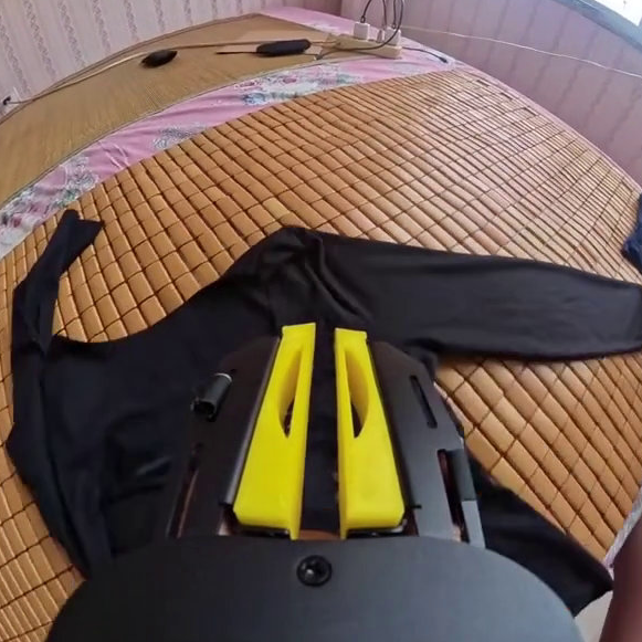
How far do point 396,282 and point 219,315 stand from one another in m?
0.196

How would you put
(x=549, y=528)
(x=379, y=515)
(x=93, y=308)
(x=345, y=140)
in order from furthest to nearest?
(x=345, y=140), (x=93, y=308), (x=549, y=528), (x=379, y=515)

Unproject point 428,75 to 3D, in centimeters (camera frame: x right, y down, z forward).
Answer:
(29.9, -69.3, 68.7)

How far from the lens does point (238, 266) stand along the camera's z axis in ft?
1.102

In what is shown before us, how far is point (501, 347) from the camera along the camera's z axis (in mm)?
306

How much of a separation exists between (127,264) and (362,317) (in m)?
0.303

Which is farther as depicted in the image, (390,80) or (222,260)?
(390,80)

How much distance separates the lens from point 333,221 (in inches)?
15.48

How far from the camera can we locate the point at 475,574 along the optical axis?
1.64 inches

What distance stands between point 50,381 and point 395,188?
20.59 inches

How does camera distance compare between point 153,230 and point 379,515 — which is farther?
point 153,230

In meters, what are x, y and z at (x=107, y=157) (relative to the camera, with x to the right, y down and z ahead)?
(-0.420, -0.322, 0.478)

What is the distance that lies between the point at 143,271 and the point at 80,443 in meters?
0.217

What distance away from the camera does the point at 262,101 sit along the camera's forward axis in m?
0.562

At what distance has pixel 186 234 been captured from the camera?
37.7 centimetres

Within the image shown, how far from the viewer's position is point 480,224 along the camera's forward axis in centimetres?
40.5

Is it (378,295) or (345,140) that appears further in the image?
(345,140)

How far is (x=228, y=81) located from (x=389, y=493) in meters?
0.887

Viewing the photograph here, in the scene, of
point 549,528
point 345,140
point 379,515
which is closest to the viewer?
point 379,515

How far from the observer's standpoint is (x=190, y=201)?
41.0 cm

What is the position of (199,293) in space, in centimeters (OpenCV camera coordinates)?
(-13.5, -3.1, 33.1)

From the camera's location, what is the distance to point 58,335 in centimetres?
30.5

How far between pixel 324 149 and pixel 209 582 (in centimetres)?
54.2
